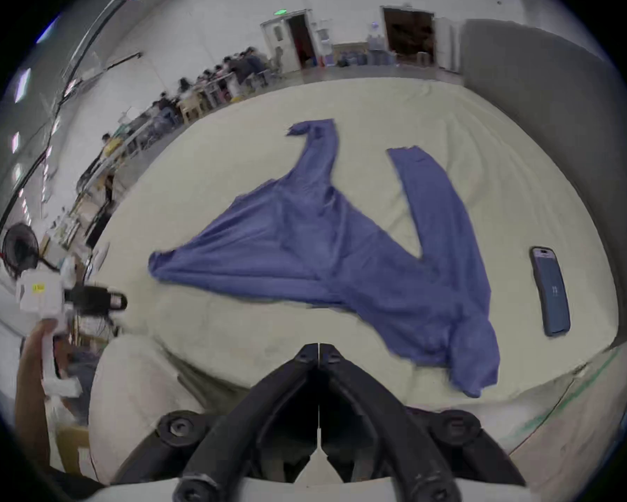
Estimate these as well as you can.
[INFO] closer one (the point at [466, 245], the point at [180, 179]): point at [466, 245]
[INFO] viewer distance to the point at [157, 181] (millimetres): 677
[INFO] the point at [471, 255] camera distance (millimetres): 242
